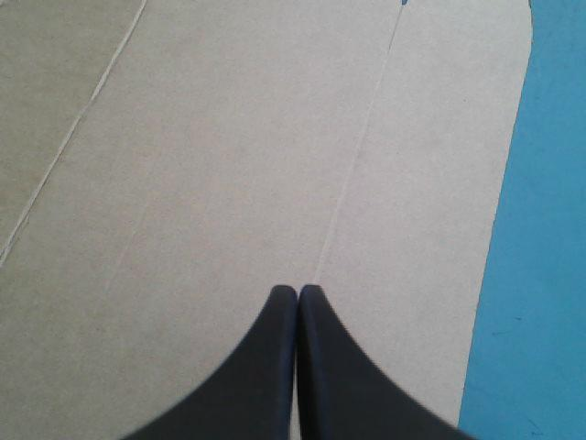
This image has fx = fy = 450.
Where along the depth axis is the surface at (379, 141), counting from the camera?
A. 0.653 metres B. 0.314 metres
B.
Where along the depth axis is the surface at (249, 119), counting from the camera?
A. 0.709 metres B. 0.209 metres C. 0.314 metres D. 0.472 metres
C.
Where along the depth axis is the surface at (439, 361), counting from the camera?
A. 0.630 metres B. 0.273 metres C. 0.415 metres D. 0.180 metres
B.
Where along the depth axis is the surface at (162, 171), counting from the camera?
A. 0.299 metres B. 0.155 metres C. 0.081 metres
A.
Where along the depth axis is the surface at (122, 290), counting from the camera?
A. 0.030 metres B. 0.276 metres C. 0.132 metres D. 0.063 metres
B.
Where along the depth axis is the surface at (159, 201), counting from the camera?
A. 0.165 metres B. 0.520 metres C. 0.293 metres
C.
